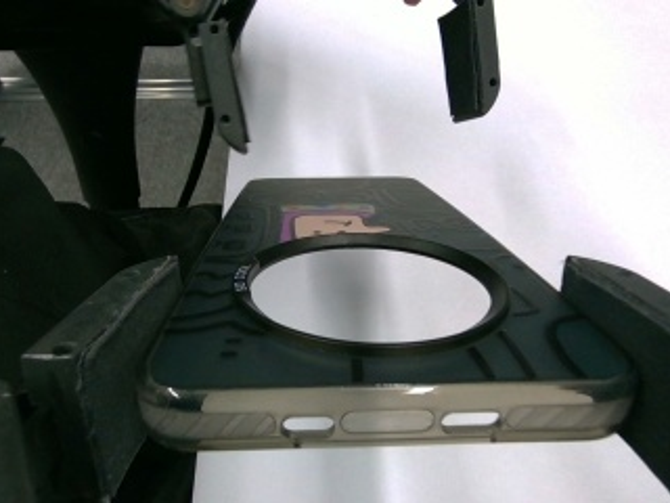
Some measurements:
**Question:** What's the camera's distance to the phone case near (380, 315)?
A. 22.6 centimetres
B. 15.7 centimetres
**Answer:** A

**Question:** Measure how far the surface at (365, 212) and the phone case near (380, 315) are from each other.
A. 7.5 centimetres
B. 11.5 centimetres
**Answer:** A

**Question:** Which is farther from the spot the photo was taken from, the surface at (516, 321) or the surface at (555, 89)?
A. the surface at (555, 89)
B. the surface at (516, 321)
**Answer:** A

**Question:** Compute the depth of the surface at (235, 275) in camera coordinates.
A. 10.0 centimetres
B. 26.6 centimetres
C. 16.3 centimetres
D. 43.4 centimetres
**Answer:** A

